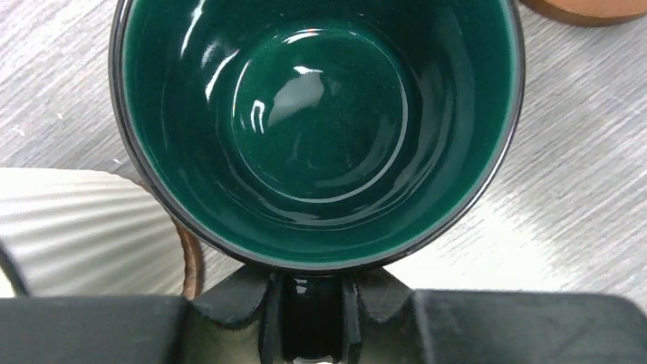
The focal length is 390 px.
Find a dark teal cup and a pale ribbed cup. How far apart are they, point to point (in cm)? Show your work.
Dark teal cup: pixel (318, 84), depth ≈ 13.9 cm
Pale ribbed cup: pixel (83, 229), depth ≈ 11.2 cm
Offset in the image plane ≈ 8.4 cm
Depth offset = 13.9 − 11.2 = 2.7 cm
Straight-line distance = √(offset in the image plane² + depth offset²) = √(8.4² + 2.7²) = 8.8 cm
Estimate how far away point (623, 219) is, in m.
0.181
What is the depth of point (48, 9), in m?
0.185
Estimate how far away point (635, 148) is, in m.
0.180
